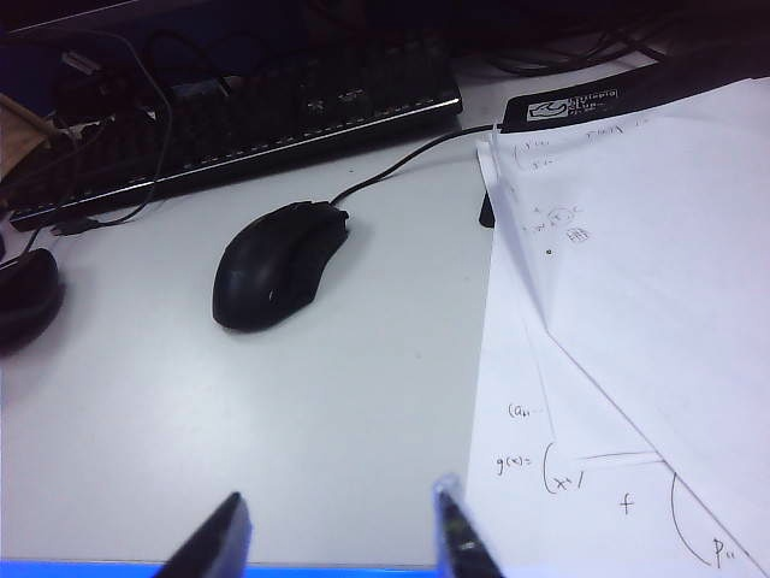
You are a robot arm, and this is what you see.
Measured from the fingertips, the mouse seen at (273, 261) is 25.2 cm away.
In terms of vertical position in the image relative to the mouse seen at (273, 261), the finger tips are further down.
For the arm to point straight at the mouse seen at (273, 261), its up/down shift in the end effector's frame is 7.9 cm down.
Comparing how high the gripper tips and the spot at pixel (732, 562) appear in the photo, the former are higher.
